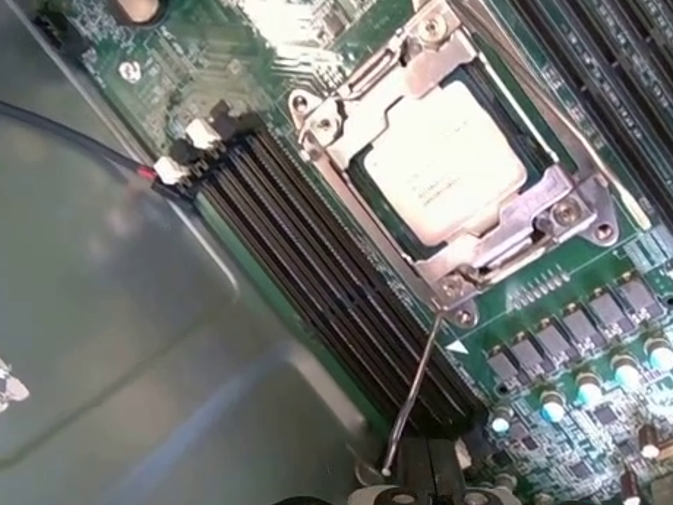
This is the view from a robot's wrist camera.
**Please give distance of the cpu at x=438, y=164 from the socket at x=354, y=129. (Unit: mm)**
They're about 30 millimetres apart.

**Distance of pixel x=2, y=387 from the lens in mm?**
Roughly 146 millimetres.

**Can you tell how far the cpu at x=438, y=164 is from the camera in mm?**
186 millimetres or so.

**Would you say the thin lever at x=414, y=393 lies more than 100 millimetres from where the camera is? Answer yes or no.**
yes

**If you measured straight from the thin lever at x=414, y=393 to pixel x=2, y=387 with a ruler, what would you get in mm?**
135 millimetres

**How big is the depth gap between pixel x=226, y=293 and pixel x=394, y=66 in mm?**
Roughly 40 millimetres farther from the camera.

